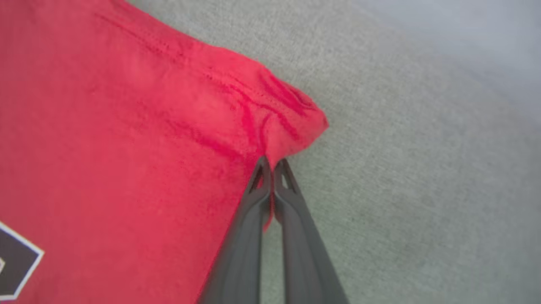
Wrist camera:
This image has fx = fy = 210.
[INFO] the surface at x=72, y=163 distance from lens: 128 mm
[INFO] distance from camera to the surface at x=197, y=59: 142 mm
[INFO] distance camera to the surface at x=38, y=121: 127 mm
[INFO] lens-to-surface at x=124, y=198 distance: 129 mm
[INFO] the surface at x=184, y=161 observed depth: 133 mm
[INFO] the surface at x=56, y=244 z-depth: 123 mm
